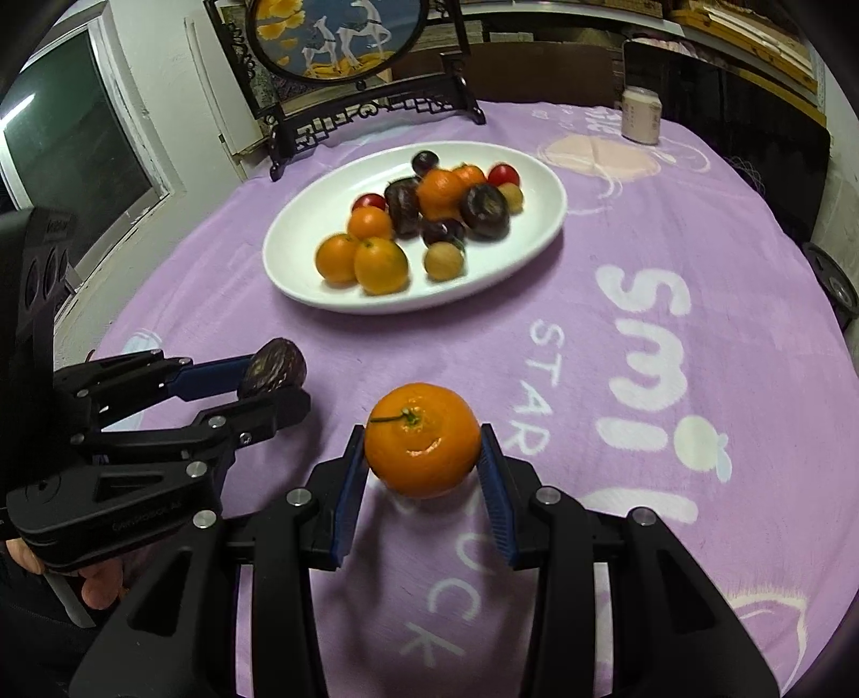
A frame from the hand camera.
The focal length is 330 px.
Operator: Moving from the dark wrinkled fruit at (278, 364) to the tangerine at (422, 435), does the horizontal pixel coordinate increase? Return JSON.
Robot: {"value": "yes"}
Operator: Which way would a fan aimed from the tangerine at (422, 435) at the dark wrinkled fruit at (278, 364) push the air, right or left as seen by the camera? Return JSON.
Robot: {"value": "left"}
